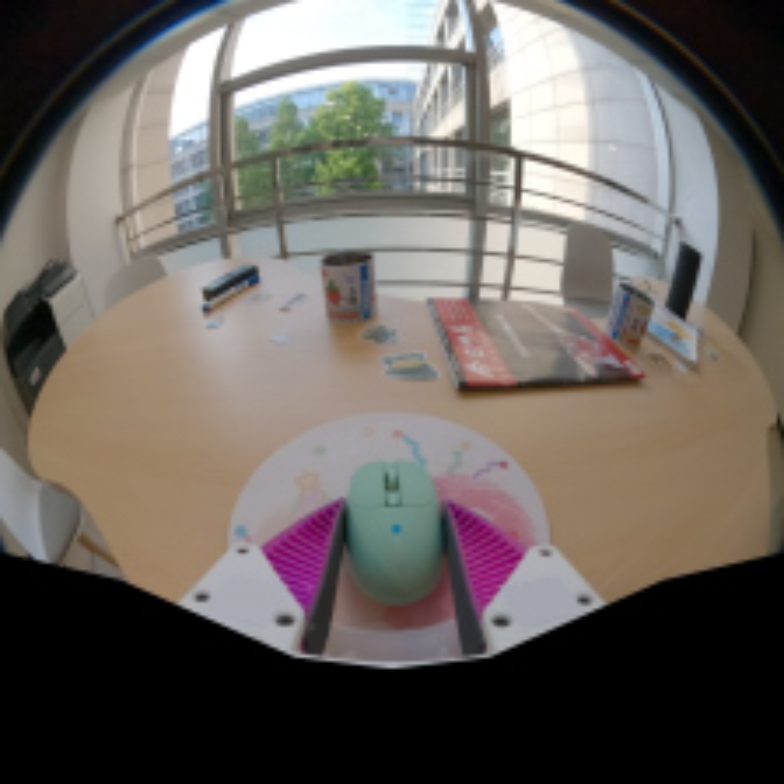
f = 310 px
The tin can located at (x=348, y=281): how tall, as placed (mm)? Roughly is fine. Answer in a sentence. It stands 83 mm high.
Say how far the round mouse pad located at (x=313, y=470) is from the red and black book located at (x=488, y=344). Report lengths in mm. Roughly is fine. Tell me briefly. Around 245 mm, point to point.
